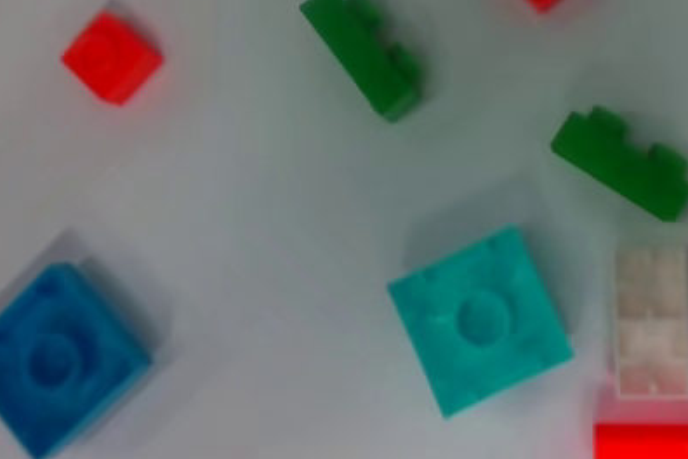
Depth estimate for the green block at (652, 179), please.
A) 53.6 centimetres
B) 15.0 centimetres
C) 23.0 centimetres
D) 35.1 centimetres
C) 23.0 centimetres
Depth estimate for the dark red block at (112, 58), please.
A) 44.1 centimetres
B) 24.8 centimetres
B) 24.8 centimetres
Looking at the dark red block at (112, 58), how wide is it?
1.8 centimetres
